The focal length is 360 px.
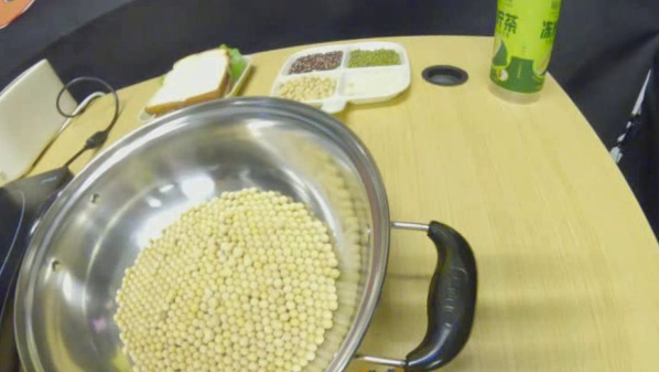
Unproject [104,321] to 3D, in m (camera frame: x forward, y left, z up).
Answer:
(0.218, 0.182, -0.109)

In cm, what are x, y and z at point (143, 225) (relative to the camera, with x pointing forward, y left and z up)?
(27.5, 16.1, -3.2)

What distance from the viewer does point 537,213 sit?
0.756 feet

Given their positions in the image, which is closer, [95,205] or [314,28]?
[95,205]

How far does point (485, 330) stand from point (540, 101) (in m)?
0.295

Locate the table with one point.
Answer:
(551, 272)

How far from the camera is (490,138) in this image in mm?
299

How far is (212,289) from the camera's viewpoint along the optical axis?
0.739 feet

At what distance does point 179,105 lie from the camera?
413 millimetres

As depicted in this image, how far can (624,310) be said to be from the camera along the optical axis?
158mm

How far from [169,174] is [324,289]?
0.592ft

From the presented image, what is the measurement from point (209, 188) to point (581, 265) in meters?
0.293

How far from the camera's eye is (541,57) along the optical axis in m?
0.284

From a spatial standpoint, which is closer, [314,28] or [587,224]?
[587,224]

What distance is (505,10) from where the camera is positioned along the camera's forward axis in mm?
270

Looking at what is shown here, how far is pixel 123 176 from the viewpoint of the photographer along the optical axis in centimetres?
27.4

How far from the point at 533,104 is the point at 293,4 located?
1.559 feet

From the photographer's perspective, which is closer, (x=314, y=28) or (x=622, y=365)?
(x=622, y=365)
